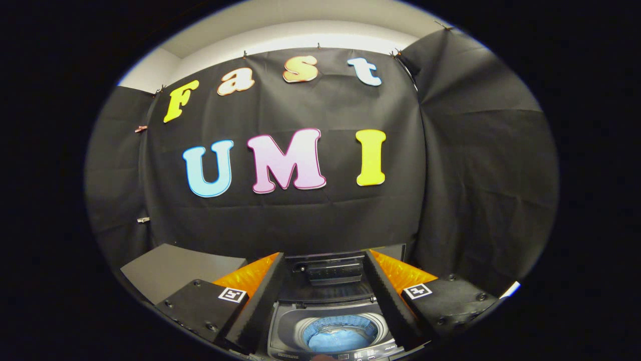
The point at <288, 177> — depth?
(a) 135.2 centimetres (b) 73.9 centimetres
b
what is distance of the point at <191, 199> to the camera
(a) 68.8 centimetres (b) 147.3 centimetres
a
Find the depth of the point at <355, 193>.
(a) 17.1 centimetres (b) 36.6 centimetres (c) 78.2 centimetres
c
Give me the range from the camera to the point at <384, 198>.
(a) 135.0 centimetres (b) 381.4 centimetres (c) 226.9 centimetres (d) 80.3 centimetres
d
In the actual world, the point at <355, 193> is how far from the point at <191, 199>?
(a) 41.5 centimetres (b) 19.2 centimetres (c) 89.5 centimetres
c
